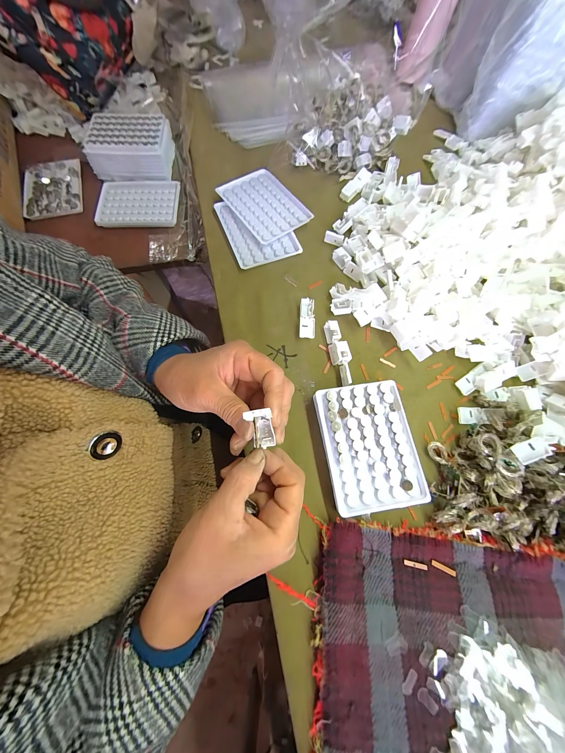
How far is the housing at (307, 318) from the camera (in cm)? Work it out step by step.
Opposite edges: (306, 297), (306, 338)
Actual size: about 5.4 cm
Size in the image = 338 - 297 = 41 px
Focal length: about 250 px
Distance = focal length * actual size / size in the image = 250 * 5.4 / 41 = 32.9 cm
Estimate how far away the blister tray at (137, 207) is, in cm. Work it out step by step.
Opposite edges: (97, 205), (178, 204)
Actual size: about 14.1 cm
Size in the image = sqrt((178 - 97)^2 + (205 - 204)^2) = 81 px
Distance = focal length * actual size / size in the image = 250 * 14.1 / 81 = 43.5 cm
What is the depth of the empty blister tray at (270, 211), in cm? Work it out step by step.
Opposite edges: (240, 177), (289, 233)
Actual size: about 11.4 cm
Size in the image = sqrt((289 - 240)^2 + (233 - 177)^2) = 74 px
Distance = focal length * actual size / size in the image = 250 * 11.4 / 74 = 38.5 cm
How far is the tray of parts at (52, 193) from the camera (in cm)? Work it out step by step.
Opposite edges: (52, 161), (52, 218)
Actual size: about 9.8 cm
Size in the image = 218 - 161 = 57 px
Distance = focal length * actual size / size in the image = 250 * 9.8 / 57 = 43.0 cm
